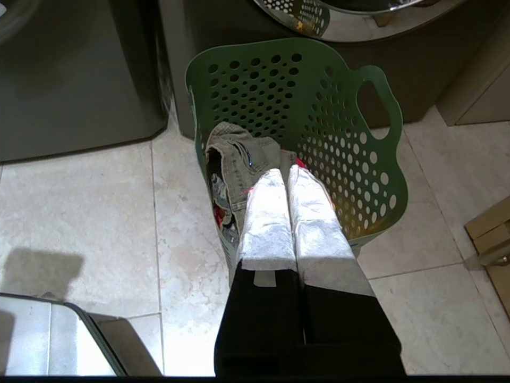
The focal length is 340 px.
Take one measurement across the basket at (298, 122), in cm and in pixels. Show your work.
True span ≈ 38.9 cm
Opposite edges: (188, 65), (403, 176)
Span in pixels = sqrt((403 - 188)^2 + (176 - 65)^2) = 242 px
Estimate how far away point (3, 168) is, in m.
0.796
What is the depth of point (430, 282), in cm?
76.2
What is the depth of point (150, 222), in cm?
76.9
